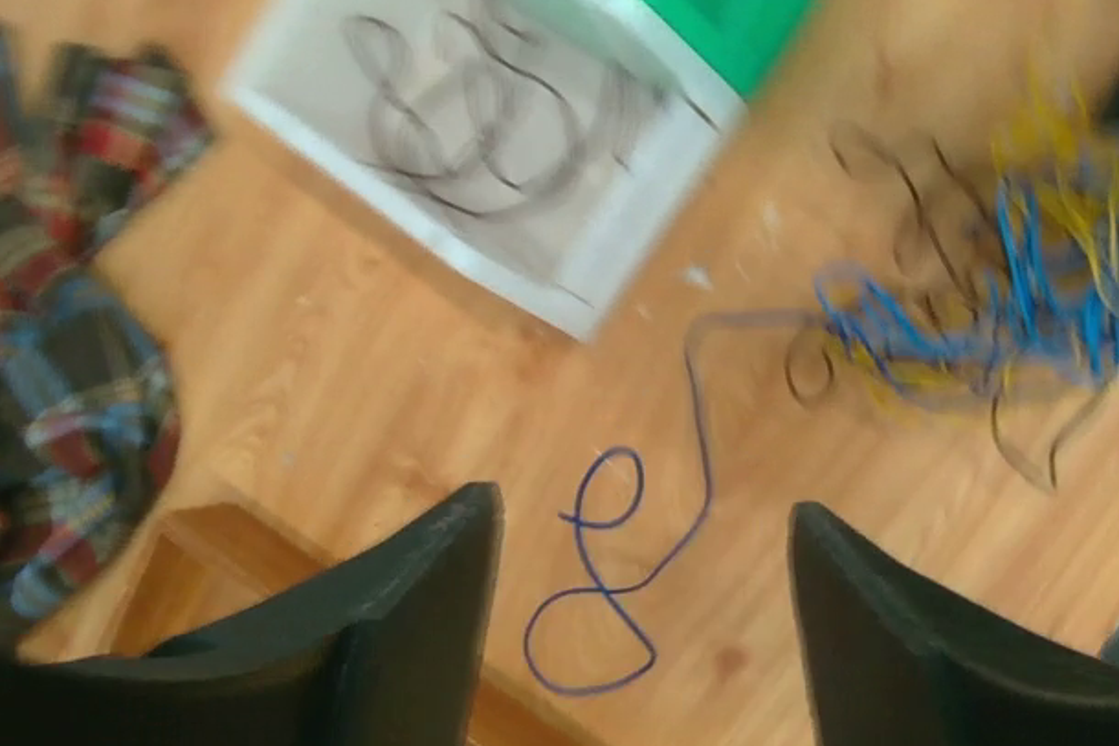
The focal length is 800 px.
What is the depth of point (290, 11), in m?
0.327
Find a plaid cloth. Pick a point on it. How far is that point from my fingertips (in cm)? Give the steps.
Where the fingertips would meet: pixel (641, 506), depth ≈ 14.9 cm
Plaid cloth: pixel (11, 380), depth ≈ 42.5 cm
Ahead = object depth − fingertip depth = 42.5 − 14.9 = 27.6 cm
Right of the fingertips ≈ -34.3 cm
Down from the fingertips ≈ -3.3 cm
Straight-line distance = √(ahead² + right² + down²) = √(27.6² + (-34.3)² + (-3.3)²) = 44.1 cm
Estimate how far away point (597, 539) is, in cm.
36.9
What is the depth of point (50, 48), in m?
0.456
